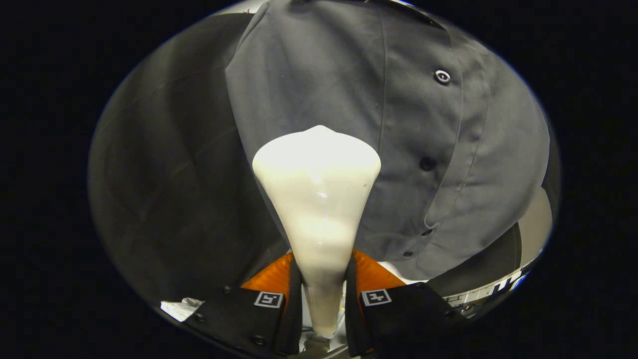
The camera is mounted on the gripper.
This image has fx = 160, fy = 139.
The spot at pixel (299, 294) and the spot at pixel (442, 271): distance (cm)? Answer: Straight line: 28.4 centimetres.
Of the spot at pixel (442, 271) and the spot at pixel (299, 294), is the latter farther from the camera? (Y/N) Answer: N.
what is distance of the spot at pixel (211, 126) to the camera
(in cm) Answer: Somewhere near 50.2 centimetres.
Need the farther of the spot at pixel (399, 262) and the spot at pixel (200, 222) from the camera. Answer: Farther: the spot at pixel (200, 222)
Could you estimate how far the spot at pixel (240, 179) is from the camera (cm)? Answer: Roughly 72.8 centimetres.
